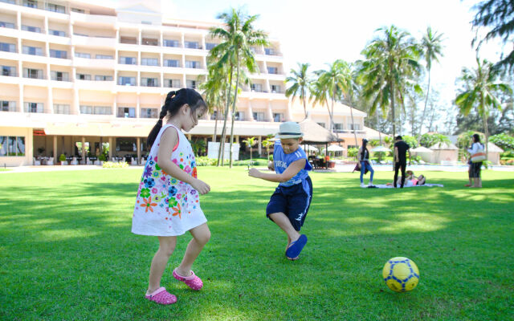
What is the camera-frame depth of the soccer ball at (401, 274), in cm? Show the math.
Edge pixels: (382, 274), (419, 274)
True span across the view ≈ 31.9 cm
Apparent span = 419 − 382 = 37 px
Focal length ≈ 360 px
Depth = focal length × true span ÷ apparent span = 360 × 31.9 ÷ 37 = 310.4 cm
